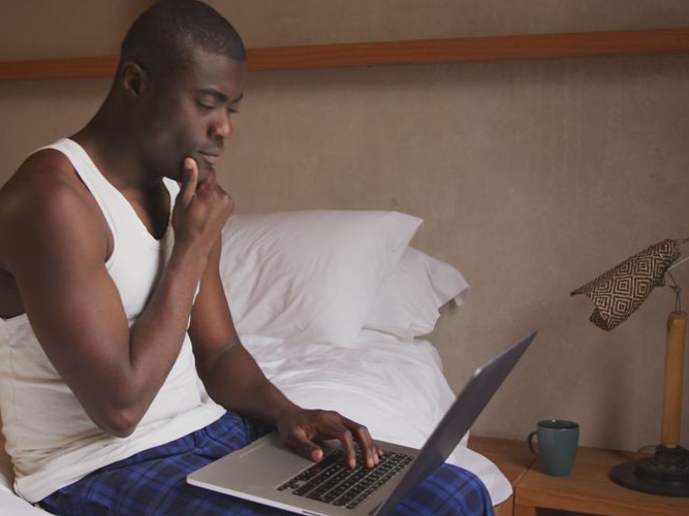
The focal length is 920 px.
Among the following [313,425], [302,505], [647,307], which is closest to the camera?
[302,505]

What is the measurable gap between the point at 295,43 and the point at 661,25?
0.95m

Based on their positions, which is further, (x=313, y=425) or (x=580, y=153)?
(x=580, y=153)

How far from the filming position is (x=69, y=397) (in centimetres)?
113

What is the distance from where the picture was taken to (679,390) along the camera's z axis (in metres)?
2.02

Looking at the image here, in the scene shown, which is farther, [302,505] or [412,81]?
[412,81]

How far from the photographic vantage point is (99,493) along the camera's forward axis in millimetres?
1083

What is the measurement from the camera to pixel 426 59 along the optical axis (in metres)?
2.36

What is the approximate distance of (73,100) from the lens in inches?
110

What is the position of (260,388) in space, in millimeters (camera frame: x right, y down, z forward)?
(-124, 193, 1350)

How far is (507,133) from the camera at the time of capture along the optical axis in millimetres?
2404

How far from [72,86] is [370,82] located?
3.14ft

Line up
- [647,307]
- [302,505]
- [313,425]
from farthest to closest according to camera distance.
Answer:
1. [647,307]
2. [313,425]
3. [302,505]

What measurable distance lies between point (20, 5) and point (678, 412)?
226 cm

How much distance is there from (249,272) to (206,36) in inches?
44.7

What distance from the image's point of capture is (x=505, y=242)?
2428mm

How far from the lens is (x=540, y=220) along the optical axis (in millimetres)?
2395

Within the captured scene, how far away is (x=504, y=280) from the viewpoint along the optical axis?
8.00 feet

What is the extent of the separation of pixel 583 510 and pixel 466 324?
0.69m

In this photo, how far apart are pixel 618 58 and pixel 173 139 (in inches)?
58.5

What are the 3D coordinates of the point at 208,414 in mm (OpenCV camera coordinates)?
(-188, 215, 1253)

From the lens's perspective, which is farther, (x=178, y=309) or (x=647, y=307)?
(x=647, y=307)

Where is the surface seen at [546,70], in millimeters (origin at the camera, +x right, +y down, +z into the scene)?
(509, -474, 2363)
